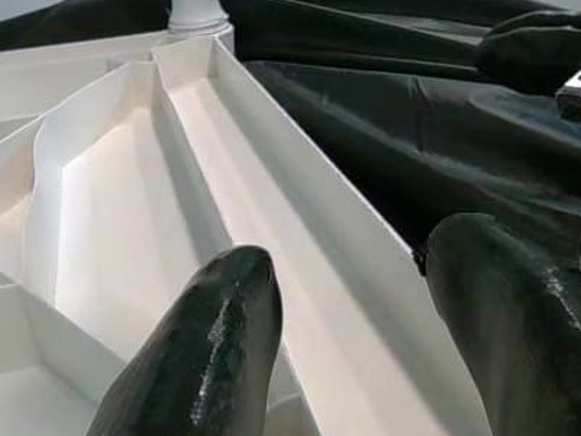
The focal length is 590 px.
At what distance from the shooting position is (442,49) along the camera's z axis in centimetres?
37.7

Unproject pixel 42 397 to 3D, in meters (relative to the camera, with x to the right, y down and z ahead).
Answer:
(-0.065, 0.047, 0.158)

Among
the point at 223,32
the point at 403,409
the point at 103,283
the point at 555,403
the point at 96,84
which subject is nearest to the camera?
the point at 555,403

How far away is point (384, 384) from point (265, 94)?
0.192 metres

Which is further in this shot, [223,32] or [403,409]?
[223,32]

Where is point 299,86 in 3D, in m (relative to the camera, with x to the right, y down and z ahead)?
(0.006, -0.083, 0.367)

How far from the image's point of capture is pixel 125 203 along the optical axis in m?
0.252

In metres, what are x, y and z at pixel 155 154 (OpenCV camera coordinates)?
(-0.066, -0.031, 0.289)

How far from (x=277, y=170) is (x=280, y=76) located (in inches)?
5.66

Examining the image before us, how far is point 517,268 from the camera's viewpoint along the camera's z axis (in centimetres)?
7.5

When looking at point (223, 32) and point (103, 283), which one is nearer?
point (103, 283)

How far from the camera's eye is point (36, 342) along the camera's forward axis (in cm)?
16.5

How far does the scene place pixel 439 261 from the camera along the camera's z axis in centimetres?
9.9

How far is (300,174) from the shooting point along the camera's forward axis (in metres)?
0.244

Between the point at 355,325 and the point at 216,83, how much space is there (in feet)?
0.782

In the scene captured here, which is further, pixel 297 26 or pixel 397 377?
pixel 297 26

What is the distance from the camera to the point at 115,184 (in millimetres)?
266

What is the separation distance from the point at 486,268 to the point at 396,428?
0.231 ft

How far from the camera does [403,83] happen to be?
0.319 meters

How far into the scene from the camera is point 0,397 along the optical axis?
0.160m

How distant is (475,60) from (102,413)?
20.7 centimetres

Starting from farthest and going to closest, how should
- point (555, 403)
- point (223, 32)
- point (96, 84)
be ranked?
point (223, 32)
point (96, 84)
point (555, 403)

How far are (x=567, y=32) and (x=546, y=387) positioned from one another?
181 millimetres
